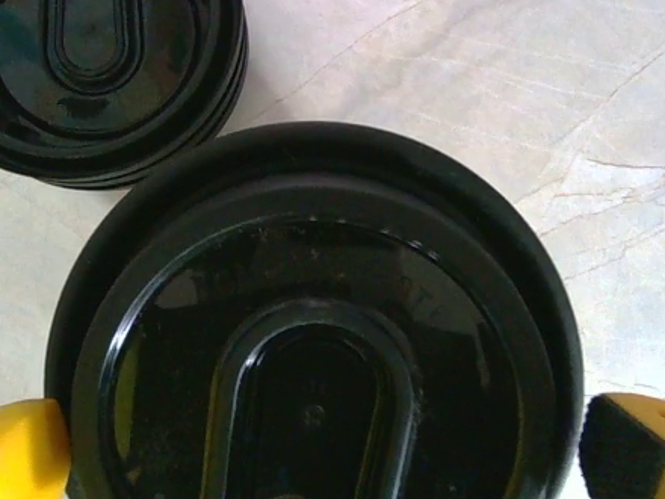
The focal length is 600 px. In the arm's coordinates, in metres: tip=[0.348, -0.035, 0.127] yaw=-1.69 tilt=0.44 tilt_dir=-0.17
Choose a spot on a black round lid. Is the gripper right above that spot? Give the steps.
Black round lid: at (316, 363)
Going straight down, the gripper lands at: (325, 430)
Offset right in the image ≈ -0.001 m
Offset up in the image ≈ 0.011 m
Image right, in the arm's axes = (cos(yaw), sin(yaw)) = (cos(-1.69), sin(-1.69)) = (-0.119, -0.993)
Image up, in the arm's axes = (-sin(yaw), cos(yaw)) = (0.993, -0.119)
Move = offset right · image right + offset up · image up = -0.001 · (-0.119, -0.993) + 0.011 · (0.993, -0.119) = (0.011, 0.000) m
Goal = tip + move = (0.348, -0.035) + (0.011, 0.000) = (0.359, -0.035) m
Length of the move = √(0.011² + 0.000²) = 0.011 m
Lined up (within 0.02 m)? 0.011 < 0.02, so yes
